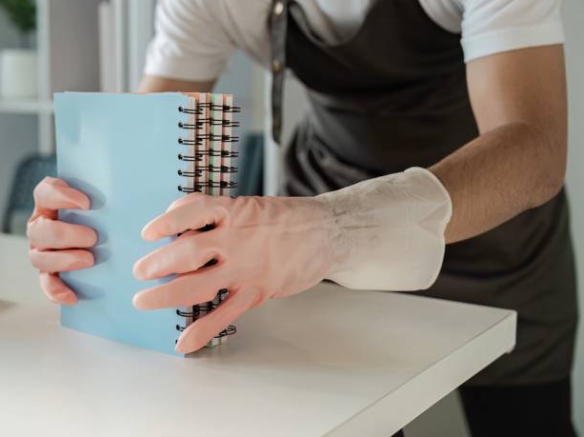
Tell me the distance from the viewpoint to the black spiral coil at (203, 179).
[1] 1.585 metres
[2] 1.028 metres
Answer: 2
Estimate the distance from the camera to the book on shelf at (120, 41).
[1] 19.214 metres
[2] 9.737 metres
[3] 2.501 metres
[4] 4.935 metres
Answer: 3
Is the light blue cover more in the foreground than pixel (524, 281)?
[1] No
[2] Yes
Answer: 2
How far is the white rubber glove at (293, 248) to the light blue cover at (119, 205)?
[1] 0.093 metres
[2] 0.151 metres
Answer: 2
